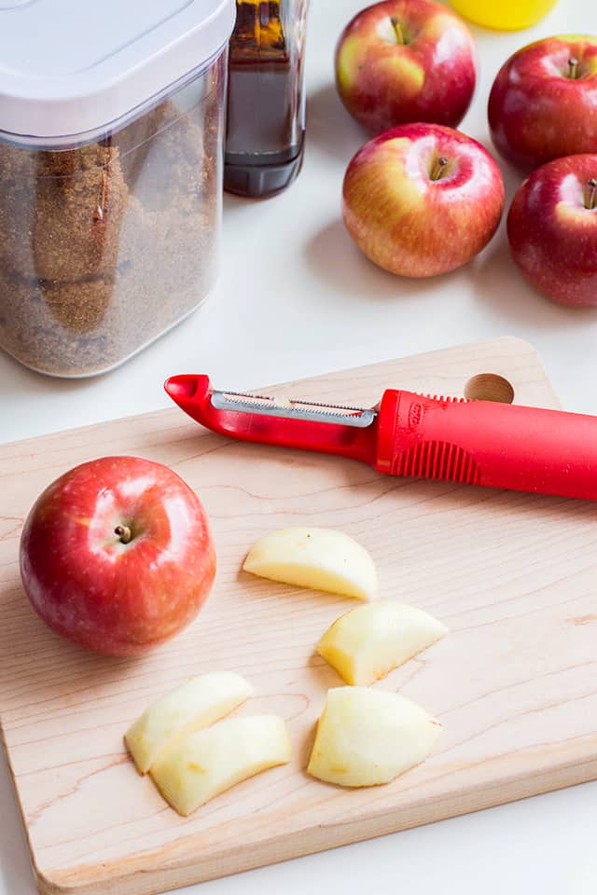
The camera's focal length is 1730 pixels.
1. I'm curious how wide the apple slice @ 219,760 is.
21 mm
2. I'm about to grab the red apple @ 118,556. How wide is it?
71 mm
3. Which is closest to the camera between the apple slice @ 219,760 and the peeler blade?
The apple slice
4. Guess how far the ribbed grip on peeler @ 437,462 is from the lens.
688 mm
